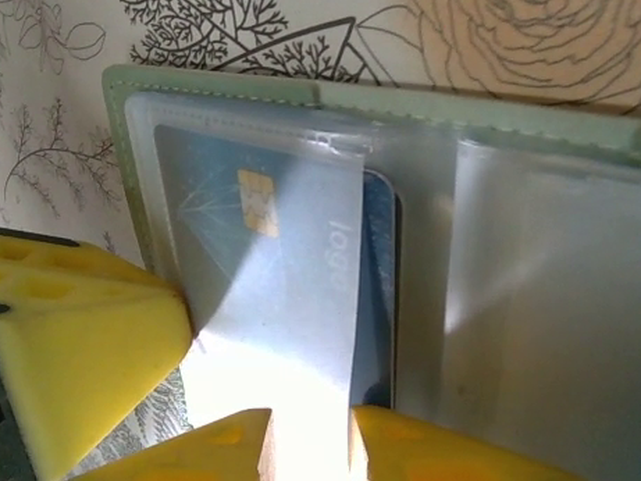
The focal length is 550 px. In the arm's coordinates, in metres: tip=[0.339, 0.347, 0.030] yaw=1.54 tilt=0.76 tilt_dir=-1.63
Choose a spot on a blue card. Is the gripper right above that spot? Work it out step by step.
Blue card: pixel (274, 267)
Spot straight below the gripper: (341, 408)
Error right in the picture ≈ -0.015 m
Error up in the picture ≈ 0.025 m
Picture right, in the arm's axes = (cos(yaw), sin(yaw)) = (cos(1.54), sin(1.54)) = (0.031, 1.000)
Picture up, in the arm's axes = (-sin(yaw), cos(yaw)) = (-1.000, 0.031)
Move = error right * picture right + error up * picture up = -0.015 * (0.031, 1.000) + 0.025 * (-1.000, 0.031) = (-0.025, -0.014) m
Goal = tip + move = (0.339, 0.347) + (-0.025, -0.014) = (0.314, 0.333) m
Distance to move = sqrt((-0.025)^2 + (-0.014)^2) = 0.029 m
Lined up (within 0.02 m)? 0.029 >= 0.02, so no
